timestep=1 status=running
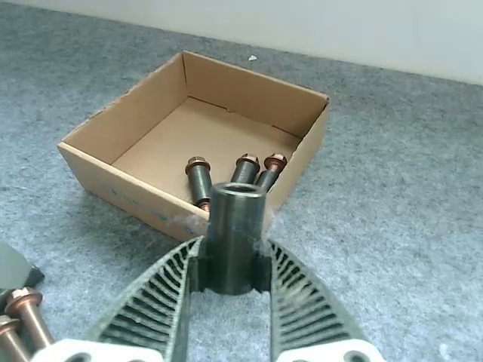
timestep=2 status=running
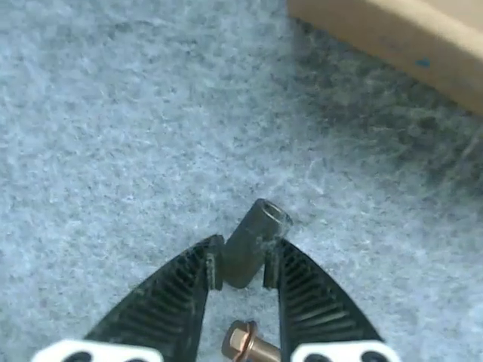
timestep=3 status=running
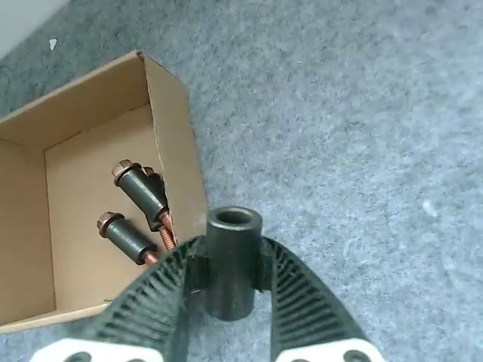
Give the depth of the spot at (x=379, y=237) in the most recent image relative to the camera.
about 0.190 meters
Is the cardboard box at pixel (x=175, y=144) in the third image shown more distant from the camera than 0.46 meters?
no
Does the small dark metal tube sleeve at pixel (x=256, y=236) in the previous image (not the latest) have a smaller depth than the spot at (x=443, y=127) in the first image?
yes
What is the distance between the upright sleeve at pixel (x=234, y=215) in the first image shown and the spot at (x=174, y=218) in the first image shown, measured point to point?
about 0.128 meters
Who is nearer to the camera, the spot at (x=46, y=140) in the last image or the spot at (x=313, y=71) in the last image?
the spot at (x=313, y=71) in the last image
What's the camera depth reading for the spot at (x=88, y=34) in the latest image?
about 0.309 meters
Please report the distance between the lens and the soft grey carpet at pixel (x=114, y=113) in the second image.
about 0.145 meters
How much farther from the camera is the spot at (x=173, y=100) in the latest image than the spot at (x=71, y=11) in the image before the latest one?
0.091 meters
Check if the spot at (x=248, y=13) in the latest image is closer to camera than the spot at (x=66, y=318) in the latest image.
no
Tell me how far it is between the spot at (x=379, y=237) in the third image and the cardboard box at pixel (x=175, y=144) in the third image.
about 0.134 meters
